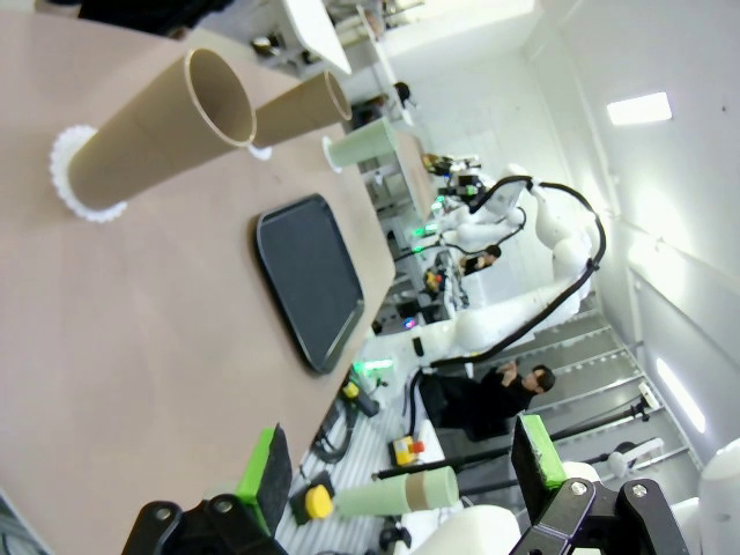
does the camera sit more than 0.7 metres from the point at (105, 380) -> no
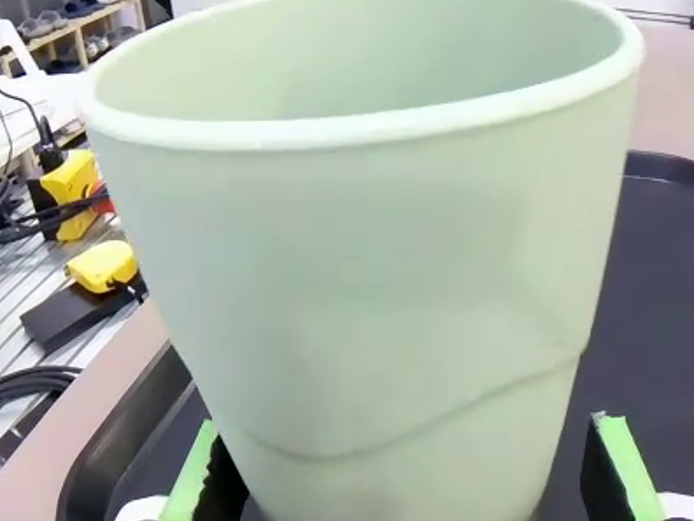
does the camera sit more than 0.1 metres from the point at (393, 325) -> no
